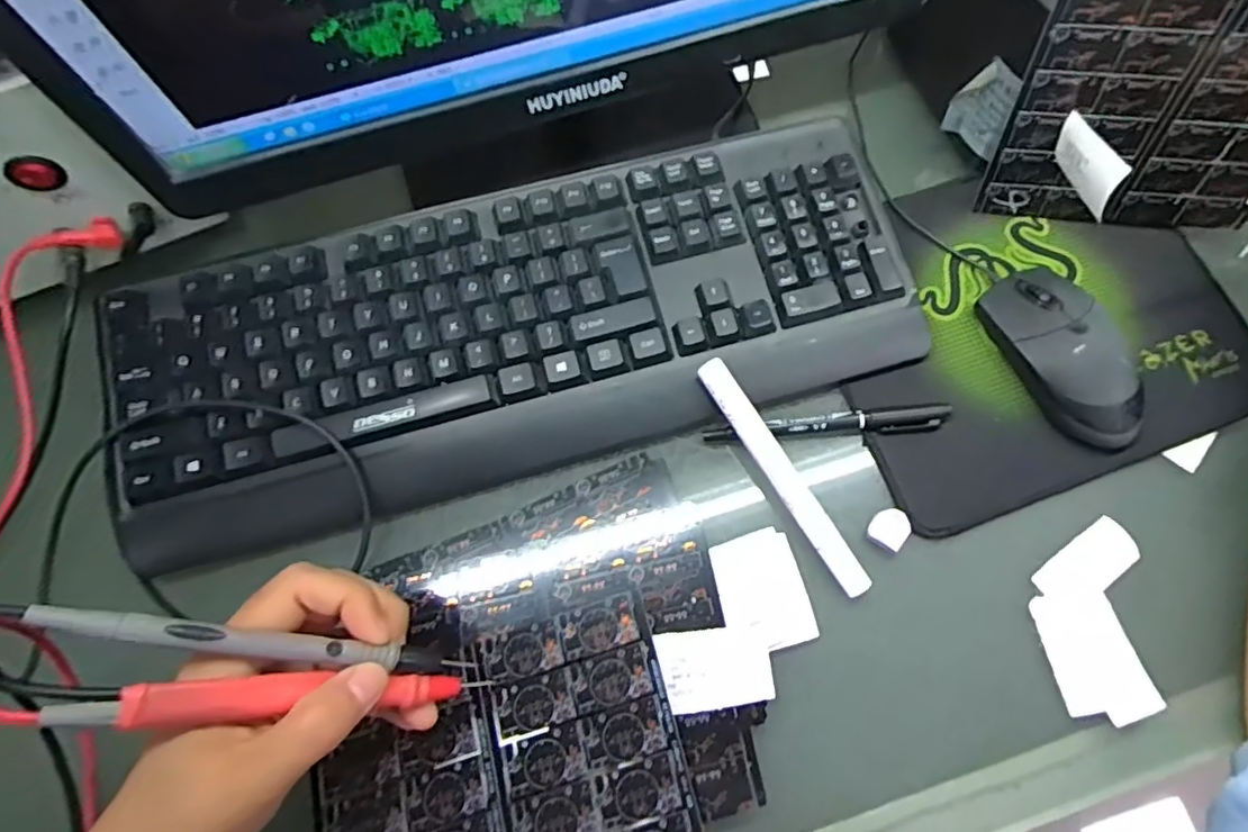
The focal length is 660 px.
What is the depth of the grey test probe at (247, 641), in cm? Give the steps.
Opposite edges: (0, 609), (451, 666)
Actual span parallel to the image plane ≈ 17.5 cm
Span in pixels = √((451 - 0)² + (666 - 609)²) = 455 px
Depth = focal length · actual span / span in pixels = 660 · 17.5 / 455 = 25.4 cm
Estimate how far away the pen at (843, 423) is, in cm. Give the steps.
Opposite edges: (701, 434), (949, 415)
Actual span parallel to the image plane ≈ 14.0 cm
Span in pixels = √((949 - 701)² + (434 - 415)²) = 249 px
Depth = focal length · actual span / span in pixels = 660 · 14.0 / 249 = 37.1 cm
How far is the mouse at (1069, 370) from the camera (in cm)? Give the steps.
Opposite edges: (1013, 273), (1132, 443)
Actual span parallel to the image plane ≈ 11.8 cm
Span in pixels = √((1132 - 1013)² + (443 - 273)²) = 208 px
Depth = focal length · actual span / span in pixels = 660 · 11.8 / 208 = 37.4 cm
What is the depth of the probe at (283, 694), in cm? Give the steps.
Opposite edges: (38, 719), (489, 682)
Actual span parallel to the image plane ≈ 17.3 cm
Span in pixels = √((489 - 38)² + (719 - 682)²) = 453 px
Depth = focal length · actual span / span in pixels = 660 · 17.3 / 453 = 25.2 cm
